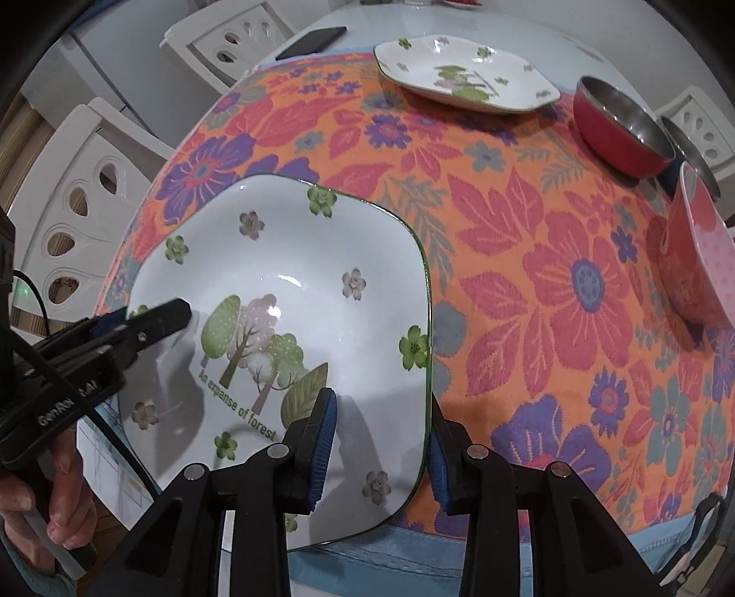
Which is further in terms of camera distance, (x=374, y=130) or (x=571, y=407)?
(x=374, y=130)

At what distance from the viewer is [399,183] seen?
0.590 feet

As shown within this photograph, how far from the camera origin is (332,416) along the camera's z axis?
112 mm

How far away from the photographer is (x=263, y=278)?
0.156 m

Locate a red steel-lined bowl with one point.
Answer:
(620,134)

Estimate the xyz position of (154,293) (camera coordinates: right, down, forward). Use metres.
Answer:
(-0.142, -0.022, 0.146)

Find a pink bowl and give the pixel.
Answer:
(697, 257)

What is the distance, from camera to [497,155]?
7.06 inches

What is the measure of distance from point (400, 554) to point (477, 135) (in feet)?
1.010

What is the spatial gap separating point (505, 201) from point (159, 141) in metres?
0.501

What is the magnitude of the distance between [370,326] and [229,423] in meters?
0.098

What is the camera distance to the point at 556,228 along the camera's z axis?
0.160 m

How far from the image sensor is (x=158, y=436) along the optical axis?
0.127 m

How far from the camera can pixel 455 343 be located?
15.1cm

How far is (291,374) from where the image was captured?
13.9 centimetres

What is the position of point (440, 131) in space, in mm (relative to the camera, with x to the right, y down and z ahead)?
(59, -162, 190)

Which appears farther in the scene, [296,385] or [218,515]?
[296,385]

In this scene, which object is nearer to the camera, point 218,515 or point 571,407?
point 218,515

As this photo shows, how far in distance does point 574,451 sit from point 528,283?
0.357 feet
